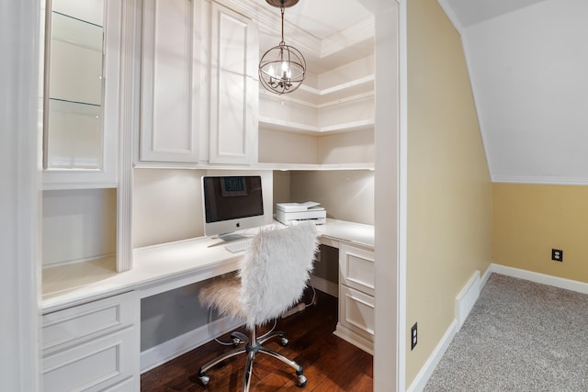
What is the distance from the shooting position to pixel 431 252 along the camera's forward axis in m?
1.65

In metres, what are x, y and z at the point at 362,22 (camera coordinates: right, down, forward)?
(0.55, -1.40, 2.18)

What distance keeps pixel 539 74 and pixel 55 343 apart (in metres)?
3.44

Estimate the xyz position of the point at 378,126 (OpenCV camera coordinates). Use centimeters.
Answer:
(42, -34, 133)

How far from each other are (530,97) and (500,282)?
1.91 meters

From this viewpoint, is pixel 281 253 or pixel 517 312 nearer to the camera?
pixel 281 253

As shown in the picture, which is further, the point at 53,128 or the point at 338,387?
the point at 338,387

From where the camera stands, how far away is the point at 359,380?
169 centimetres

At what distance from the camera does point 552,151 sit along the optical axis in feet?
8.55

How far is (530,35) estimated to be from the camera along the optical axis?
199 centimetres

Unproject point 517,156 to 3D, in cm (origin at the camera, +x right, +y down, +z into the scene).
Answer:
(237, -42, 287)

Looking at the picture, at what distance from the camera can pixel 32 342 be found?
355mm

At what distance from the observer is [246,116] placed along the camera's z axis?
6.40 feet

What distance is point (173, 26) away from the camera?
154 cm

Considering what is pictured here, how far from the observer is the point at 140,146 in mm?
1445

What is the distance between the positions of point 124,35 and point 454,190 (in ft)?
7.32

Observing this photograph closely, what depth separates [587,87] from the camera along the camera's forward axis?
2.06m

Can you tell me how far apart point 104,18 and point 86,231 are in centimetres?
105

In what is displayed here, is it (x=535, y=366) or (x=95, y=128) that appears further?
(x=535, y=366)

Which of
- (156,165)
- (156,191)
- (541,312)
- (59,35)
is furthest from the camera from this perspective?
(541,312)

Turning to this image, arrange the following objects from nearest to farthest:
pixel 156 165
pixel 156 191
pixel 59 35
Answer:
pixel 59 35 → pixel 156 165 → pixel 156 191

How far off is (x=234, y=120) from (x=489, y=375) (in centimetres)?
229

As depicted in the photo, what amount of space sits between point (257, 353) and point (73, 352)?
1.15m
